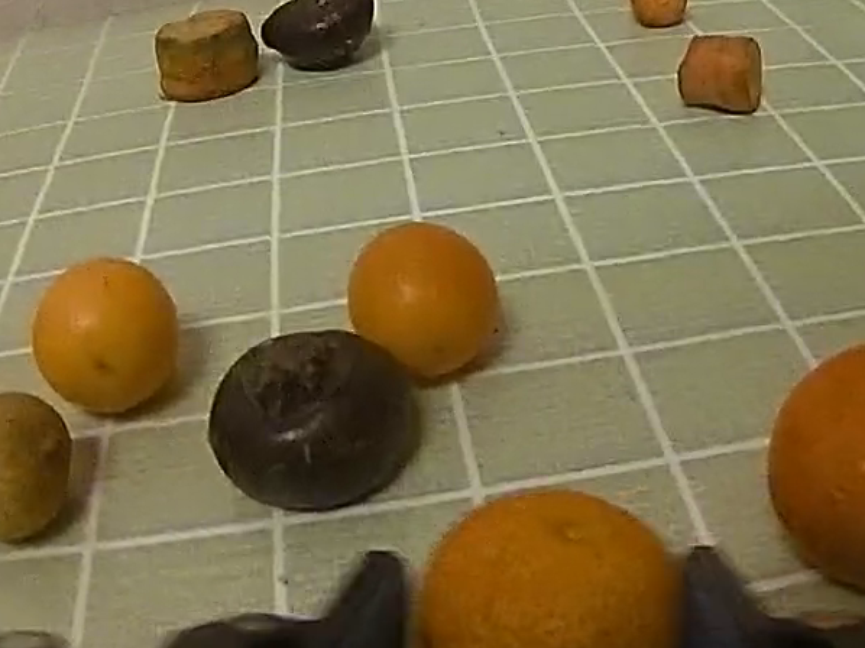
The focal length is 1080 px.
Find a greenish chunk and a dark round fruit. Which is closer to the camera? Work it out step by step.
Greenish chunk: pixel (203, 51), depth ≈ 34.3 cm
Dark round fruit: pixel (313, 420), depth ≈ 18.9 cm
Comparison: 18.9 < 34.3
Closer: dark round fruit
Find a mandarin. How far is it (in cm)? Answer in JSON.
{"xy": [551, 619], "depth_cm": 12.6}
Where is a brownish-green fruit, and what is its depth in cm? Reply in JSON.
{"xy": [7, 466], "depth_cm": 17.9}
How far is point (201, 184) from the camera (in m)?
0.304
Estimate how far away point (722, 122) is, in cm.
32.4
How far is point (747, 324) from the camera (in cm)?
24.0
